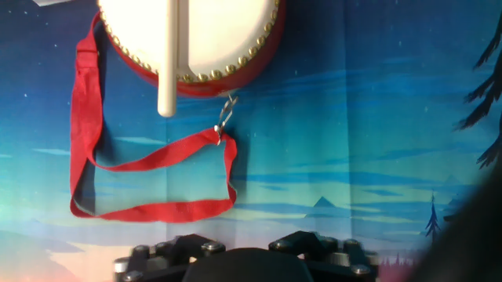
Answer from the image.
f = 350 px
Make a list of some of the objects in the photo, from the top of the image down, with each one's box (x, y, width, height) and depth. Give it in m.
1. wooden drumstick: [158, 0, 21, 118]; 0.300 m
2. red drum: [98, 0, 188, 97]; 0.310 m
3. red strap: [70, 13, 167, 209]; 0.415 m

